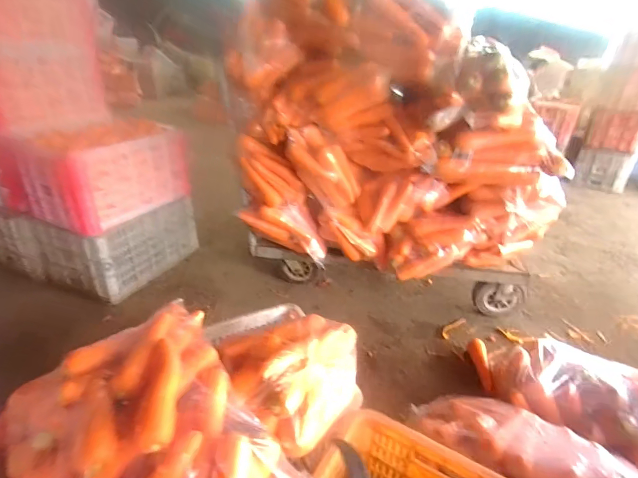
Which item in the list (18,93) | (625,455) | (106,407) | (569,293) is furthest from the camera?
(569,293)

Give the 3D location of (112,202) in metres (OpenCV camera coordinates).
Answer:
(-0.708, -0.127, 1.274)

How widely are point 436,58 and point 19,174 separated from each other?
137.1cm

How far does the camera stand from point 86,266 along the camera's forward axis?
1.361 metres

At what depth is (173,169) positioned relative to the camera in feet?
4.847

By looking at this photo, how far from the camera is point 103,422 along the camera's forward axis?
490mm

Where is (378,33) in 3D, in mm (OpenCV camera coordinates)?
(148, -506, 916)

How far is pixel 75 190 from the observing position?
116.6 centimetres

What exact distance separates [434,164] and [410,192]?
6.23 inches

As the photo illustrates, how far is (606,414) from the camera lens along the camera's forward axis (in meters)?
0.859

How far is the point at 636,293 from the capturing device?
1.495 m

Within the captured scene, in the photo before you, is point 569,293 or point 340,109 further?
point 569,293

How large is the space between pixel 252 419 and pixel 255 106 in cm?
87.8

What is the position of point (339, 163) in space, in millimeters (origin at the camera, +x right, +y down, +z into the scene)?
(62, -234, 1145)

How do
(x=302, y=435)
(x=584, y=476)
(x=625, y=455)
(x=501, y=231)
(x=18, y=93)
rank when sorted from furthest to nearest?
(x=18, y=93) → (x=501, y=231) → (x=625, y=455) → (x=584, y=476) → (x=302, y=435)

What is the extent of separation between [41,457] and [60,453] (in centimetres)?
2.5

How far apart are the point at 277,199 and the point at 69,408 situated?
85.1 cm

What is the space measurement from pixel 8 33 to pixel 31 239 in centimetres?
72.1

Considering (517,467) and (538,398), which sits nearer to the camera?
(517,467)

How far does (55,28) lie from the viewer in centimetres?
135.5

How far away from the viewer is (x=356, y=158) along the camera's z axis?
1.158m

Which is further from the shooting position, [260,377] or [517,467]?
[517,467]

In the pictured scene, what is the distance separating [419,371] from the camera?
3.877 ft
